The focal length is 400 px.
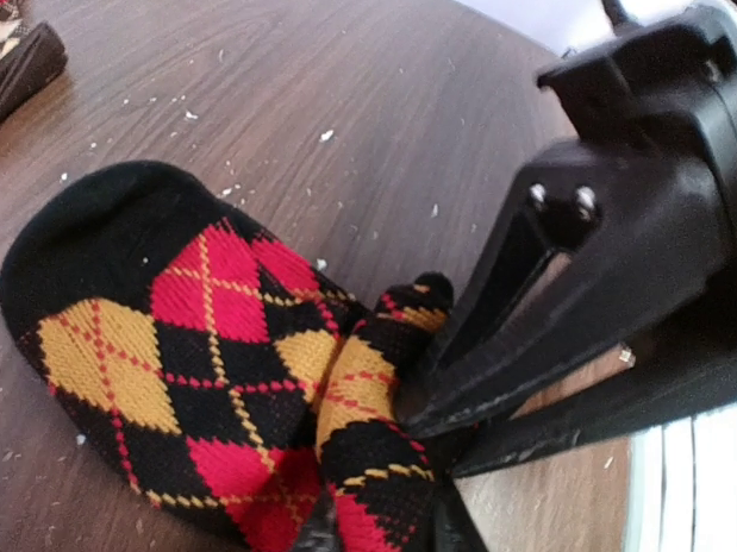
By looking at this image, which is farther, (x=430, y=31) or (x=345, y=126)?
(x=430, y=31)

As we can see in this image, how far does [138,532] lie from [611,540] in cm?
16.8

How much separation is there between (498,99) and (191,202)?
0.239m

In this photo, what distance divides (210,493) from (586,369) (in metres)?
0.154

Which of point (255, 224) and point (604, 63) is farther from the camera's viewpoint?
point (255, 224)

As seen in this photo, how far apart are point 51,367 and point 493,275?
113 millimetres

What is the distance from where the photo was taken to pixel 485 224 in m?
0.184

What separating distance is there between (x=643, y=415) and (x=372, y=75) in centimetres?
23.3

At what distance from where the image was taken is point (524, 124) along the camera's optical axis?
256 millimetres

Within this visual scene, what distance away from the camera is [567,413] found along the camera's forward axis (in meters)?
0.078

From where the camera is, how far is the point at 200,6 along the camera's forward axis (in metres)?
0.236

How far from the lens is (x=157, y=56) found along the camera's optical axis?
0.627 feet

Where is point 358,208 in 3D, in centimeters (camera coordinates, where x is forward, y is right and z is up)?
(16.7, -0.4, 2.8)

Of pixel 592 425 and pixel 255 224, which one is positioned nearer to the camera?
pixel 592 425

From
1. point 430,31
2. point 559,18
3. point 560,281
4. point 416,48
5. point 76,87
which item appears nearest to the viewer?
point 560,281

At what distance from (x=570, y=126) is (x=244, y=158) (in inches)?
10.23

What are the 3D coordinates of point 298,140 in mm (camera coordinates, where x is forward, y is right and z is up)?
(179, -33, 63)

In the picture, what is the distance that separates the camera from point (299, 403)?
0.325 ft

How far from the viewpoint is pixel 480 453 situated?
3.40 inches

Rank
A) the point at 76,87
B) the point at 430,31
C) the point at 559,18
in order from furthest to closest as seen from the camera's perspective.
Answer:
the point at 559,18 → the point at 430,31 → the point at 76,87

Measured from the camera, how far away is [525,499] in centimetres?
11.8

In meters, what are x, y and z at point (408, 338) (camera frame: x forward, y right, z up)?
(0.099, 0.010, -0.016)

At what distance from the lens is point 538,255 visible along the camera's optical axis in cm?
10.0
